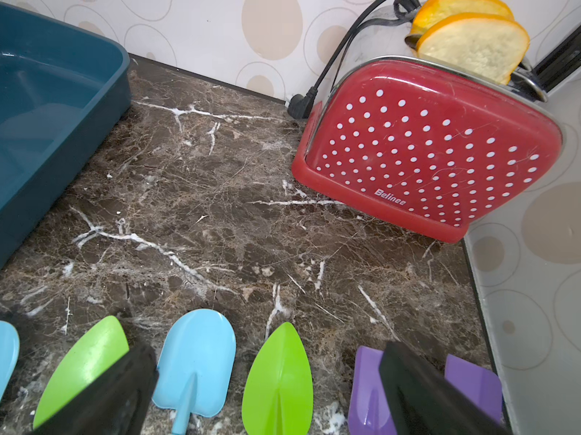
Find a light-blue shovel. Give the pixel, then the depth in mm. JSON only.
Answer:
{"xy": [197, 362], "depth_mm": 237}

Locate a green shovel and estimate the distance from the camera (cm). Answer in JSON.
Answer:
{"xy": [277, 376], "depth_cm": 25.4}

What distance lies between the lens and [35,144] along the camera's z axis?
0.962ft

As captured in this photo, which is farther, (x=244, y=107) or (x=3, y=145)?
(x=244, y=107)

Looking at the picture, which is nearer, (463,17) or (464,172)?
(463,17)

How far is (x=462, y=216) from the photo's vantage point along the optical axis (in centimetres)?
35.4

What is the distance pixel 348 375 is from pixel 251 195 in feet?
0.795

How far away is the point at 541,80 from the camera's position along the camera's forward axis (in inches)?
16.28

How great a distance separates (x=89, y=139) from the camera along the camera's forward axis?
0.923ft

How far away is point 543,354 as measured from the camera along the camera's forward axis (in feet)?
1.153

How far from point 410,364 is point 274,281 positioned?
23.5cm

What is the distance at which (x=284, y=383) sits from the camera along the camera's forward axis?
25.4cm

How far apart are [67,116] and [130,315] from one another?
28.9 centimetres

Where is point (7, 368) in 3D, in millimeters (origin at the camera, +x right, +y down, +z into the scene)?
(-248, 124, 192)

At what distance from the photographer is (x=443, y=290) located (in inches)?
14.50

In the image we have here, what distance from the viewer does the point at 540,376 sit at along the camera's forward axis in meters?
0.349

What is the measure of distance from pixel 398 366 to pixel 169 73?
0.522 metres

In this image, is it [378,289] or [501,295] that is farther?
[501,295]

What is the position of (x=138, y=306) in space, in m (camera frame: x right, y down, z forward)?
(-0.167, 0.091, 0.254)
